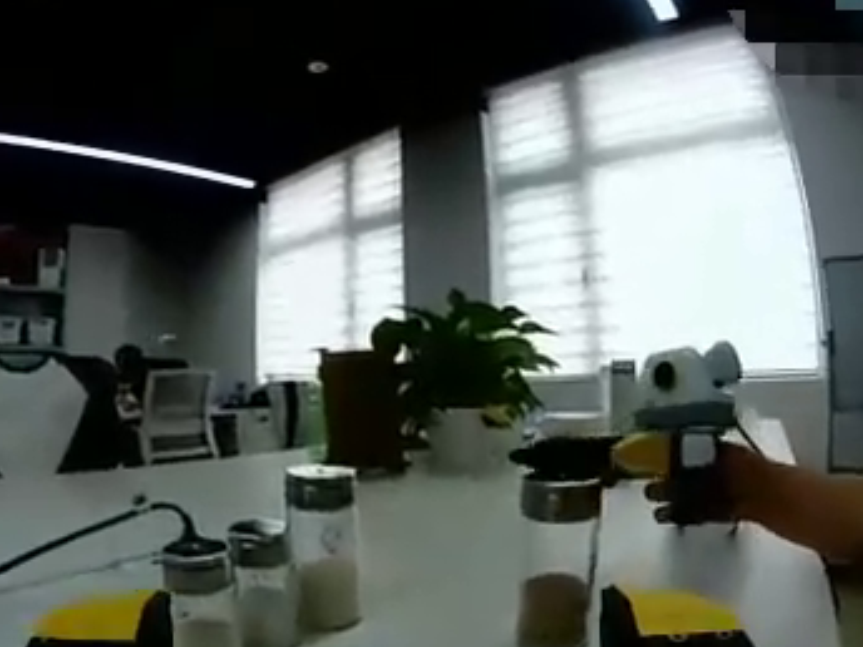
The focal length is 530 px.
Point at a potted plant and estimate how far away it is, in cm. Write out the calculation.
Pixel: (465, 357)
Opposite edges: (447, 303), (506, 450)
Span in the image = √((506 - 447)² + (450 - 303)²) = 158 px
Actual span ≈ 33.9 cm
Distance = focal length · actual span / span in the image = 530 · 33.9 / 158 = 113.7 cm
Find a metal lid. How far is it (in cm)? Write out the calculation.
Pixel: (314, 487)
Opposite edges: (287, 487), (354, 487)
Span in the image = 354 - 287 = 67 px
Actual span ≈ 4.9 cm
Distance = focal length · actual span / span in the image = 530 · 4.9 / 67 = 38.8 cm
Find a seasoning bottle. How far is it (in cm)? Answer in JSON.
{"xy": [560, 512], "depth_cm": 31.4}
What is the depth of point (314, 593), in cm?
36.2
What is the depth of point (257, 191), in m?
4.540
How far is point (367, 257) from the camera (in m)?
3.639
